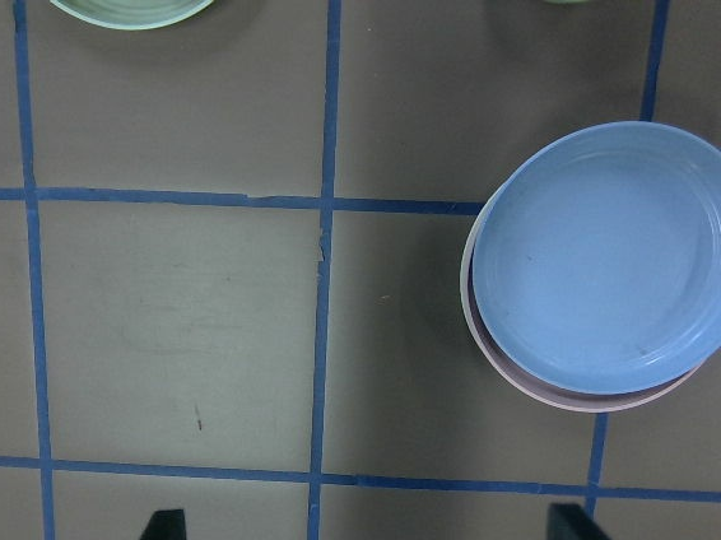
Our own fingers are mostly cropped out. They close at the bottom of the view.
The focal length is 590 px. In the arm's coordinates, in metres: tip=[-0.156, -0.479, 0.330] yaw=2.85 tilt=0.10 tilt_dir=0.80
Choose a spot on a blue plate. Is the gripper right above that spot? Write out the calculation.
Blue plate: at (598, 257)
Going straight down, the gripper lands at: (349, 300)
Gap right in the image ~ 0.199 m
Gap up in the image ~ 0.036 m
Image right, in the arm's axes = (cos(yaw), sin(yaw)) = (cos(2.85), sin(2.85)) = (-0.958, 0.287)
Image up, in the arm's axes = (-sin(yaw), cos(yaw)) = (-0.287, -0.958)
Move = gap right * image right + gap up * image up = 0.199 * (-0.958, 0.287) + 0.036 * (-0.287, -0.958) = (-0.201, 0.023) m
Target = tip + move = (-0.156, -0.479) + (-0.201, 0.023) = (-0.357, -0.456) m
Distance to move = sqrt((-0.201)**2 + 0.023**2) = 0.202 m
Lined up (within 0.02 m)? 0.202 >= 0.02, so no
